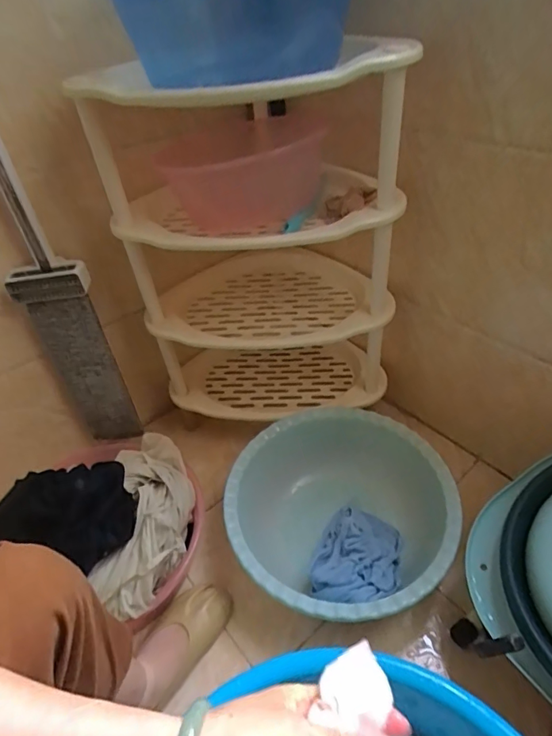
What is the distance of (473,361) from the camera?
0.836 m

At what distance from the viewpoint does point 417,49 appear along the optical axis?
560 mm

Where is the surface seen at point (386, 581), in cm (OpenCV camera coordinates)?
(17.3, 33.3, 70.6)

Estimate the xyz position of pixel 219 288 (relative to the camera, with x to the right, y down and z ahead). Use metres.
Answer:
(-0.120, -0.168, 0.959)

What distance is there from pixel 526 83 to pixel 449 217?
21.1 cm

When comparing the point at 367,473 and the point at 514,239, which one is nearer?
the point at 514,239

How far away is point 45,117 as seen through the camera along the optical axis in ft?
1.931

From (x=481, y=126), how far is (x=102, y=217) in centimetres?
60.3

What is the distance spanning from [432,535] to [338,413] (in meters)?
0.269

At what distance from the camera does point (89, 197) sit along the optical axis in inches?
28.77

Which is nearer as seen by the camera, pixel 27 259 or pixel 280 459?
pixel 27 259

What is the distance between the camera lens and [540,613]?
541 millimetres

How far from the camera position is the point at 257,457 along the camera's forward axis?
83.2cm

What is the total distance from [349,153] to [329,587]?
2.422ft

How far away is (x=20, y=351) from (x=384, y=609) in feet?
2.336

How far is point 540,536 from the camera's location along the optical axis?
57.9 cm

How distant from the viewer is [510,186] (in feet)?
2.069

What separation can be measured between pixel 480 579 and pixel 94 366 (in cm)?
71.9

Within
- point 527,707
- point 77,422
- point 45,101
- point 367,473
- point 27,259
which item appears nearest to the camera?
point 45,101

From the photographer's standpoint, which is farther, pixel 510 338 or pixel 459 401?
pixel 459 401

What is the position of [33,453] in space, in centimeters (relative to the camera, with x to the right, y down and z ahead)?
(-47.1, 16.6, 87.6)

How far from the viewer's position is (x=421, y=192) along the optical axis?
29.86 inches

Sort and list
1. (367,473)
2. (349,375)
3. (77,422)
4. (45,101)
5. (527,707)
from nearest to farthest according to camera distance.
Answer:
(45,101) < (527,707) < (367,473) < (77,422) < (349,375)
